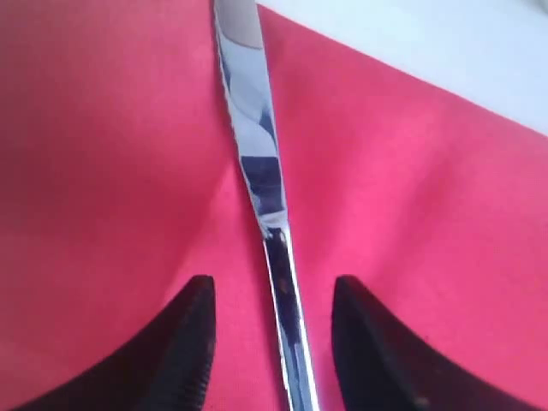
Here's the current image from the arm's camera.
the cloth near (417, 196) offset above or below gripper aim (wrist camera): 18 mm up.
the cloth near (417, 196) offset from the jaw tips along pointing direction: 40 mm.
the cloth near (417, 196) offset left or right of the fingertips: 51 mm to the right.
